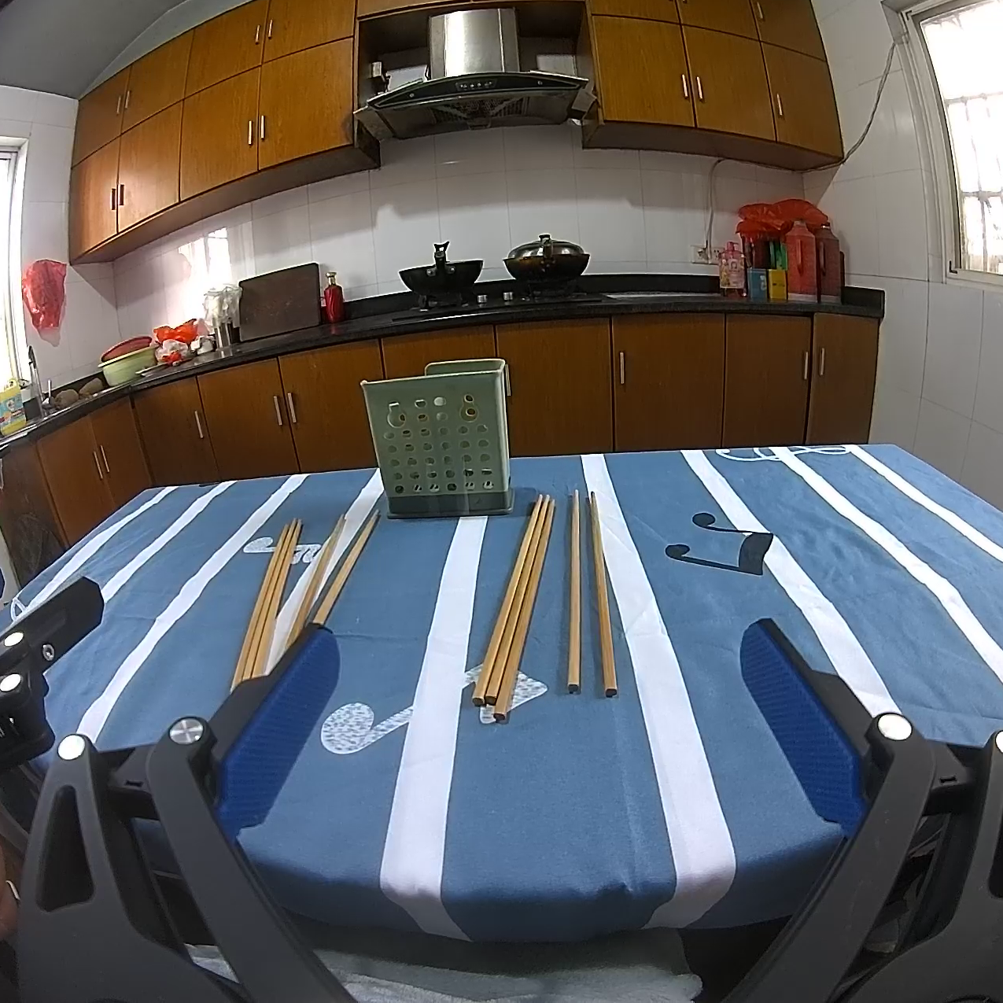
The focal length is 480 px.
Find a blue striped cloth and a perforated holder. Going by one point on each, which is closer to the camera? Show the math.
Blue striped cloth: at (647, 805), depth ≈ 19.2 cm
Perforated holder: at (436, 425), depth ≈ 44.1 cm
Compare the depths: 19.2 < 44.1
Closer: blue striped cloth
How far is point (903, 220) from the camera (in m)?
1.245
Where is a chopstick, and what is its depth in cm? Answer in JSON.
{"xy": [498, 632], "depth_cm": 31.2}
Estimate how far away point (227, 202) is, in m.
1.532
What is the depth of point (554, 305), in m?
1.534
